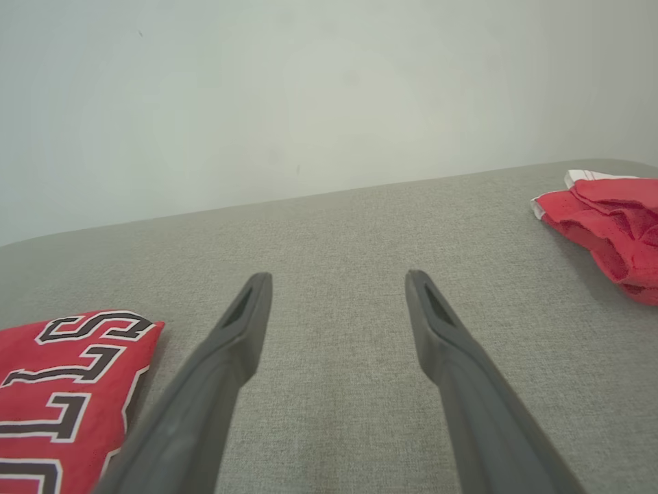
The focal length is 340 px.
Question: At which pixel can you see any jersey, and how far away, in centimeters?
Answer: (29, 397), 18.7 cm

